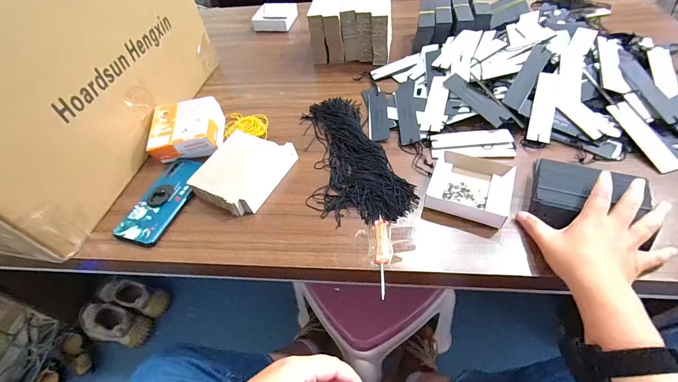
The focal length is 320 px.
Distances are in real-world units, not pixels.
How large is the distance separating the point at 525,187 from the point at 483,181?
0.057 m

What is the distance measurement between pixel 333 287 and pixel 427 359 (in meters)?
0.300

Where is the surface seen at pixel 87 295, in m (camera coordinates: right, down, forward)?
(-0.930, 0.386, 1.175)

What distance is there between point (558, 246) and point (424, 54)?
0.459 m

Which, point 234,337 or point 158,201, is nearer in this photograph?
point 158,201

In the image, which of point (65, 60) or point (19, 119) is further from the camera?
point (65, 60)

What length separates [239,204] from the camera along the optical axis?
0.455m

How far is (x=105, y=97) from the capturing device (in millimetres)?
472

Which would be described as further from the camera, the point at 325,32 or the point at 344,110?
the point at 325,32

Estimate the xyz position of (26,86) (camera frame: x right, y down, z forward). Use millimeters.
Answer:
(-364, -121, 369)

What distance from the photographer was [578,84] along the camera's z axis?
0.528m

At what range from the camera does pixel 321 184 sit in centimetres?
49.4

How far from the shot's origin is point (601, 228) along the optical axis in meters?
0.357

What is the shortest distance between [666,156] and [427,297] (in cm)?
45.0

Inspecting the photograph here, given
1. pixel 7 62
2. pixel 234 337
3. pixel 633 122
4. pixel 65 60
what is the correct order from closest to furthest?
pixel 7 62 < pixel 65 60 < pixel 633 122 < pixel 234 337

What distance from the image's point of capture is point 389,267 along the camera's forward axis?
403 mm

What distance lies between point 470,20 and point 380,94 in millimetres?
244

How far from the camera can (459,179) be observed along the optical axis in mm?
479

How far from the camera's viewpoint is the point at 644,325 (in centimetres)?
29.8

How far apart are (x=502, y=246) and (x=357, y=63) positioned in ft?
1.653

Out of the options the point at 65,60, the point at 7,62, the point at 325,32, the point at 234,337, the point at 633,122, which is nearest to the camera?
the point at 7,62

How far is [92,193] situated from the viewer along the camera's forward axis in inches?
18.75

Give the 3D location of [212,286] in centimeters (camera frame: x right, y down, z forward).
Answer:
(-47.1, 35.5, 118.2)
